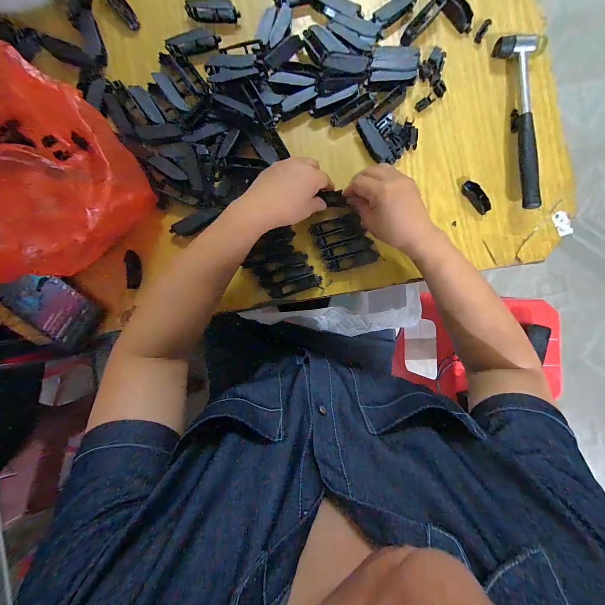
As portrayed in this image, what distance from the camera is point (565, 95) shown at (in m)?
1.13

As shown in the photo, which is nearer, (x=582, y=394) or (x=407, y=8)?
(x=407, y=8)

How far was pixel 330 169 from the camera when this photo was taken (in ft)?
1.21

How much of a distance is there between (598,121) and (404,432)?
1.72 meters

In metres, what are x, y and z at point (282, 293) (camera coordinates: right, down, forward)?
(-0.028, -0.012, 0.357)

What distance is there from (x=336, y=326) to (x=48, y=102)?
1.724 ft

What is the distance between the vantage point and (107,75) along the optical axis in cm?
36.7

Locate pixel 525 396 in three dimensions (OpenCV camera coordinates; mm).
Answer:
(220, 92, 254)

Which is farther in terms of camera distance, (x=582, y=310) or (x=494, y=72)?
(x=582, y=310)

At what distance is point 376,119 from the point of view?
0.36 metres

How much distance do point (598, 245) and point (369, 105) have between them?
150.5 cm

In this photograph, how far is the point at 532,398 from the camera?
0.826ft

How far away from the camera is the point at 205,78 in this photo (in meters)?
0.35

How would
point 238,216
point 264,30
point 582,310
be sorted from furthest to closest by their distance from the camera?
point 582,310, point 264,30, point 238,216

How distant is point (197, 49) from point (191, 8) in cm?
6.2

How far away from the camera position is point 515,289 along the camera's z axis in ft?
3.65

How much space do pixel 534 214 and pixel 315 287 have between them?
335 millimetres

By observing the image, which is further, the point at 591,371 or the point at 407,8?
the point at 591,371

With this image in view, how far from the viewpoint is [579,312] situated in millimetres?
1111

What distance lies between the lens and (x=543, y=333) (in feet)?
2.01

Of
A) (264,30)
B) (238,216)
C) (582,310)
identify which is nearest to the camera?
(238,216)

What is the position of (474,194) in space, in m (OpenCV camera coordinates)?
(0.243, -0.153, 0.364)

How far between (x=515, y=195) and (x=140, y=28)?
1.950 feet
